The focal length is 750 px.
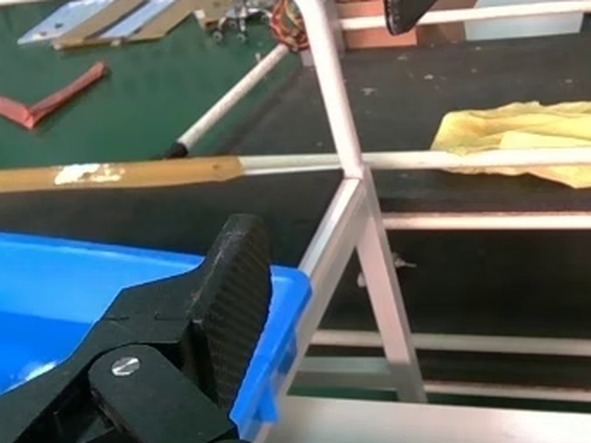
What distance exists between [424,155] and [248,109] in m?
0.535

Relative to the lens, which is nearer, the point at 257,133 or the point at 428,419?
the point at 428,419

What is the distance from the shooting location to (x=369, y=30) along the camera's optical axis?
1769 millimetres

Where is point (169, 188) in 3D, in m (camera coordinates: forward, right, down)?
(0.876, -0.132, -0.037)

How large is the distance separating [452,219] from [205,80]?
10.359ft

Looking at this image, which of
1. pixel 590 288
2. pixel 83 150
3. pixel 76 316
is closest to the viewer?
pixel 76 316

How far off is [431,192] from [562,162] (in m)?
0.219

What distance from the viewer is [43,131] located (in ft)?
12.585

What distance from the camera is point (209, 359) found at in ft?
0.419

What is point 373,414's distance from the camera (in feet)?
2.708

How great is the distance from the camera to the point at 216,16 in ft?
16.188

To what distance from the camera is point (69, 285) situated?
2.113ft

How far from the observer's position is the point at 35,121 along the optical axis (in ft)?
12.926

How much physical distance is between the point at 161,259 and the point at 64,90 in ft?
12.365

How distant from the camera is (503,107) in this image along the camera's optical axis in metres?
1.269

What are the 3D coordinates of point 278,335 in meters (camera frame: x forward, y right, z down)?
(0.518, -0.009, 0.076)

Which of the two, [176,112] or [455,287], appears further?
[176,112]

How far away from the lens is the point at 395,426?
805 mm

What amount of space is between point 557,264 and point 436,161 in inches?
19.34

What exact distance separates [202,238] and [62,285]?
0.157 m

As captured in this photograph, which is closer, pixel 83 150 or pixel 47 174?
pixel 47 174

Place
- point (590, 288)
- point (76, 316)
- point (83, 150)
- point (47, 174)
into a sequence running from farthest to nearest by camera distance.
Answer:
point (83, 150)
point (590, 288)
point (47, 174)
point (76, 316)

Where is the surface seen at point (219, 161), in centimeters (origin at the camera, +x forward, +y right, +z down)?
(89.1, -8.1, -6.9)
